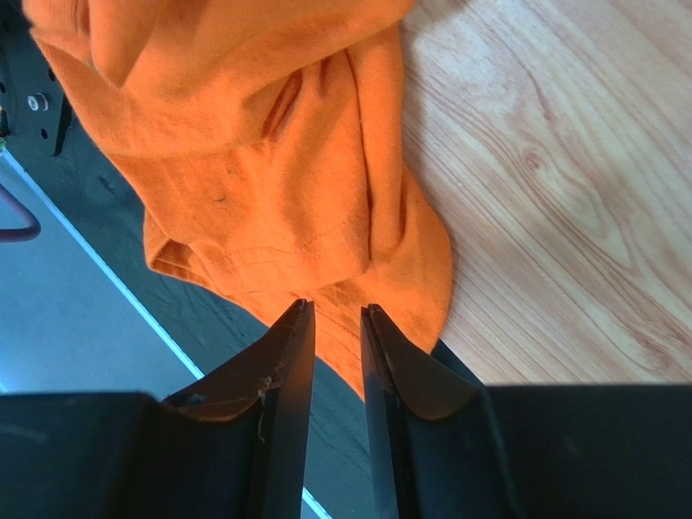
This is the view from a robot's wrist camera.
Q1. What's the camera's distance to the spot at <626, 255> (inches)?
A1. 5.6 inches

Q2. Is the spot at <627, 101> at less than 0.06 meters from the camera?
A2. no

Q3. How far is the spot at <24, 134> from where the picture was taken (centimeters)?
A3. 28.1 centimeters

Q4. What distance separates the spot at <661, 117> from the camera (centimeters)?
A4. 12.4 centimeters

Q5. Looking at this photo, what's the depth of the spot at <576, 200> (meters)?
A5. 0.142 meters

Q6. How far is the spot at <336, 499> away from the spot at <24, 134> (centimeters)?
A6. 28.8 centimeters

